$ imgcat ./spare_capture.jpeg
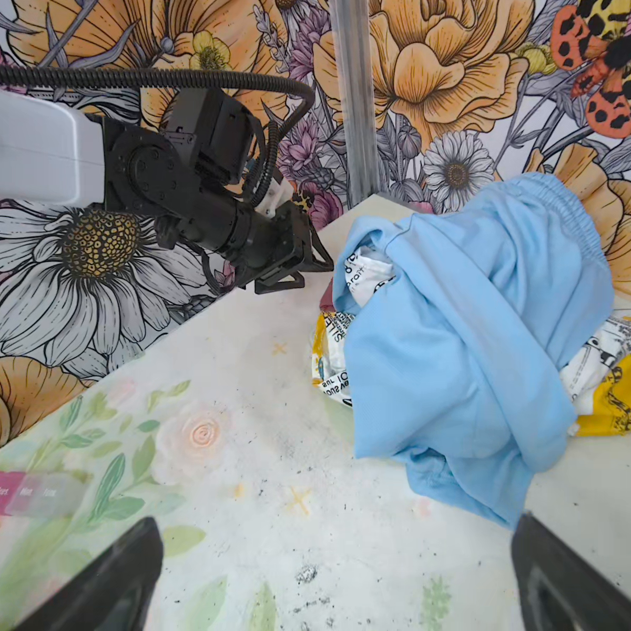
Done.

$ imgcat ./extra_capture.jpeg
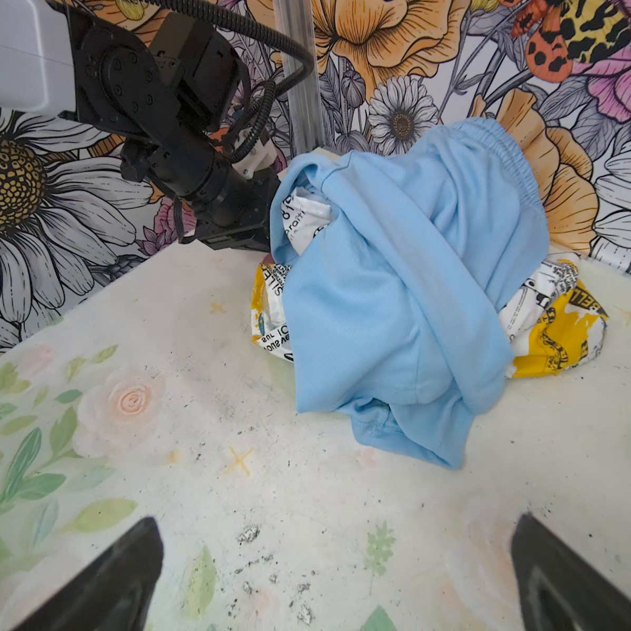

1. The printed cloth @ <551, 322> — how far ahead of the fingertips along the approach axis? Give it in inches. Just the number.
8.7
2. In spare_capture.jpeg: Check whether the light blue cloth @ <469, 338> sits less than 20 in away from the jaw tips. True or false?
True
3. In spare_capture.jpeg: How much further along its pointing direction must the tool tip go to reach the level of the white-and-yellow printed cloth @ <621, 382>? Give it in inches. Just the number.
8.0
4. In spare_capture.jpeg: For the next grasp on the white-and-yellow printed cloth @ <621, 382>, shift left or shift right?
right
